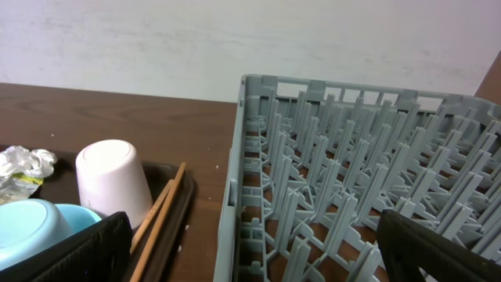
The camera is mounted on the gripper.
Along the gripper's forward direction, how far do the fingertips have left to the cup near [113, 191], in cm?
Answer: 13.5 centimeters.
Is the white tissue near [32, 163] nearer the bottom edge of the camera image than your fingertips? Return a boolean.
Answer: False.
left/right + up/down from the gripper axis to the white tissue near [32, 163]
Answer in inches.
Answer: Left: 10.5 inches, then down: 3.3 inches.
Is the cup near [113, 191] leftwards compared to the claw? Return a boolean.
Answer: True
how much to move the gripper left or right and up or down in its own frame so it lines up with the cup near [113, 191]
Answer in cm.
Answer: Left: 13.5 centimeters, then down: 8.0 centimeters.
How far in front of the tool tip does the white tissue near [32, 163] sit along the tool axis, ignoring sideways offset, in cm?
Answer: 19.5 centimeters.
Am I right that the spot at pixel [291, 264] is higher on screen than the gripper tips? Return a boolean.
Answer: False.
